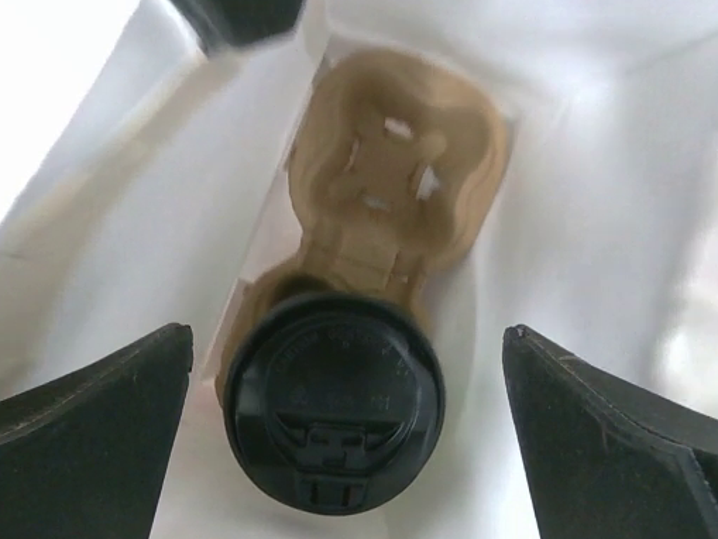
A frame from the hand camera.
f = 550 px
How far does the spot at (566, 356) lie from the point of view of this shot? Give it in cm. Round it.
Around 12cm.
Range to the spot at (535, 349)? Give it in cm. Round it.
Approximately 12cm.
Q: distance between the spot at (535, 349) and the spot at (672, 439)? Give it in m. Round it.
~0.05m
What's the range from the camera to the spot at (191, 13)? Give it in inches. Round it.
Close to 3in.
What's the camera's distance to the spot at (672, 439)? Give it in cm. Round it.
About 7cm from the camera.
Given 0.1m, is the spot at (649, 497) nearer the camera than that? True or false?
True
